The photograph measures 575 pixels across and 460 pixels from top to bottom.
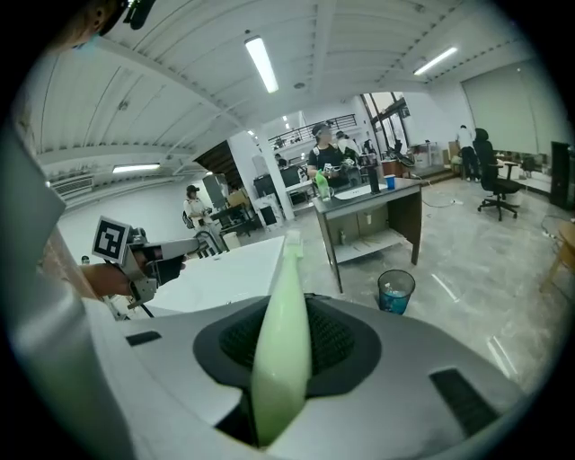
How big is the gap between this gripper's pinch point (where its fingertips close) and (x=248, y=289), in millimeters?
642

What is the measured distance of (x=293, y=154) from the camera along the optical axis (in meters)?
6.830

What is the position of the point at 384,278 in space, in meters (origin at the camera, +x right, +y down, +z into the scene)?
(0.644, 0.333, 0.763)

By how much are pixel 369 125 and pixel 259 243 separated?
793.9 centimetres

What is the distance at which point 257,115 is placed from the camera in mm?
2672

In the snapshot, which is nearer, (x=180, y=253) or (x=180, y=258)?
(x=180, y=253)

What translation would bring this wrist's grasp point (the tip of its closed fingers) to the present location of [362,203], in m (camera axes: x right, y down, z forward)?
(0.463, -0.205, 0.660)

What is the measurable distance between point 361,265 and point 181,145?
14.690 ft

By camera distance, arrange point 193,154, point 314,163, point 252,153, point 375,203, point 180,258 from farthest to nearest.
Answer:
point 252,153
point 193,154
point 314,163
point 375,203
point 180,258

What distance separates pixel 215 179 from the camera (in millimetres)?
3600

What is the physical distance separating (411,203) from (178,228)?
5.286 m

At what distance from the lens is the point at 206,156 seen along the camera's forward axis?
364.3 centimetres

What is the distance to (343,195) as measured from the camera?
0.971m

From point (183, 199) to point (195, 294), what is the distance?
4736 mm

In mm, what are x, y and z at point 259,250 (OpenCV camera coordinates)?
(-233, 176, 1061)

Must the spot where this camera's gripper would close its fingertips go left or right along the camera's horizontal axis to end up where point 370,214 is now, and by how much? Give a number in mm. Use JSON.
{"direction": "right", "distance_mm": 650}

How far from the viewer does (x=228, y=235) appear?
2580 mm

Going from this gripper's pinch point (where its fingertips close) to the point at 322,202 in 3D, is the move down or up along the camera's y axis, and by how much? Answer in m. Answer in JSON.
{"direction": "up", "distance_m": 0.244}

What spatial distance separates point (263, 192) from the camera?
11.472 ft

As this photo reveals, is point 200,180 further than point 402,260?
Yes

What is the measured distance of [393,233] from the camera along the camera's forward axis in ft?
3.776

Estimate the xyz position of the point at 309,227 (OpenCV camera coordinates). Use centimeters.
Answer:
(40.4, -0.9, 256.3)

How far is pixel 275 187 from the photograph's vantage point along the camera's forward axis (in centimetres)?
323.5

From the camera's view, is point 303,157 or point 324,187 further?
point 303,157

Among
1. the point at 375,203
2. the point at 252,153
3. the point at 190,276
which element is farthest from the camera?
the point at 252,153

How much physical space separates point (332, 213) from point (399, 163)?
3.095 meters

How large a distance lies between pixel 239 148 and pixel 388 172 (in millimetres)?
4053
